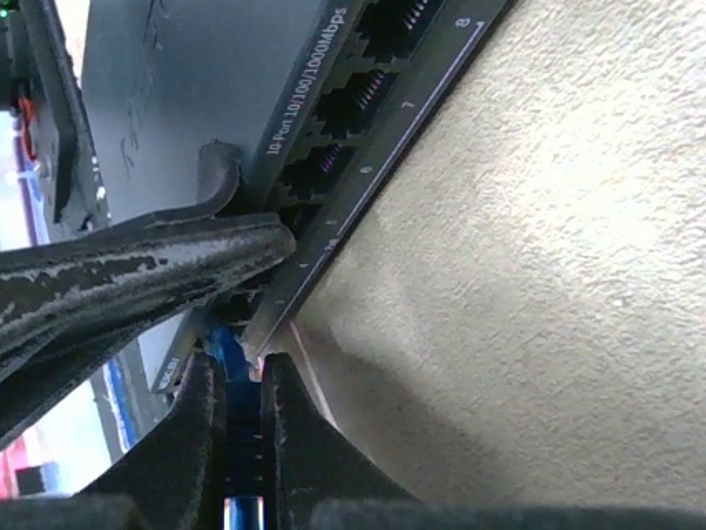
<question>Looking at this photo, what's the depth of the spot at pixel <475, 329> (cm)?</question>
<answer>~11.0cm</answer>
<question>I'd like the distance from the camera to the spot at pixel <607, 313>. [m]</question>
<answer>~0.089m</answer>
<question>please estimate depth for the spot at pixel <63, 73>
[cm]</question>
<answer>~34.4cm</answer>
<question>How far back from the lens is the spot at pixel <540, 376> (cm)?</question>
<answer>~10.0cm</answer>
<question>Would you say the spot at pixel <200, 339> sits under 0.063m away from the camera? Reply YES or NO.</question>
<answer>NO</answer>
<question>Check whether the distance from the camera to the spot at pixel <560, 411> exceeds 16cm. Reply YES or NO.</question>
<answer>NO</answer>
